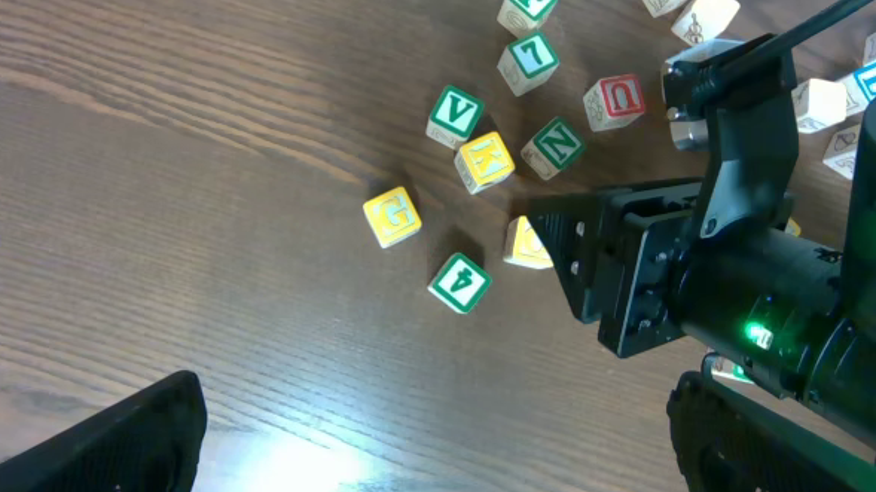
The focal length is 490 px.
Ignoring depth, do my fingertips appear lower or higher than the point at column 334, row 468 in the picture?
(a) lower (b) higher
(b)
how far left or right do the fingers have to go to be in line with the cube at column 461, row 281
1.9 centimeters to the right.
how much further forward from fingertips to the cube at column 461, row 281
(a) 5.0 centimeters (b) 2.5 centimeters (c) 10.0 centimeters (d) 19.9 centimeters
(d)
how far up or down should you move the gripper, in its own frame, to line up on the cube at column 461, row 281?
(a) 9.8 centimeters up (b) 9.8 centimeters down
(b)
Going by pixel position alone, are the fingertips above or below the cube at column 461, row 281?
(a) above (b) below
(b)
